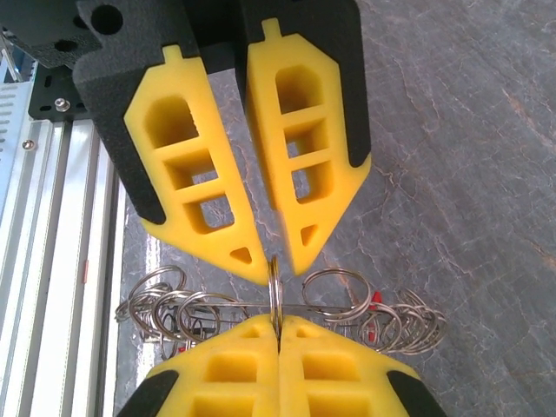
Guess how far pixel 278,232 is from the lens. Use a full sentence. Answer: The depth of pixel 278,232 is 29.1 centimeters.
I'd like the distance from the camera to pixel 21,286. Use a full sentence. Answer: The estimated depth of pixel 21,286 from the camera is 27.3 centimeters.
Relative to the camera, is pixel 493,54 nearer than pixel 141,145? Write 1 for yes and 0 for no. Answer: 0
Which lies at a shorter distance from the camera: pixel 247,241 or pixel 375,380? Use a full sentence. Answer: Of pixel 247,241 and pixel 375,380, the shallower in depth is pixel 375,380.
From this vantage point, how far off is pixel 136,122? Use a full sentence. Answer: In this image, the depth of pixel 136,122 is roughly 7.6 centimeters.
